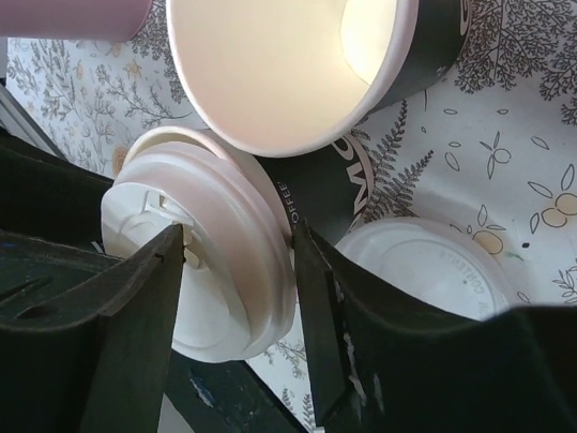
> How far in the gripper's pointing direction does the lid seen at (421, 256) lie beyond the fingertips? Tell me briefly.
2.7 centimeters ahead.
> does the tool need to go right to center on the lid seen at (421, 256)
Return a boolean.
True
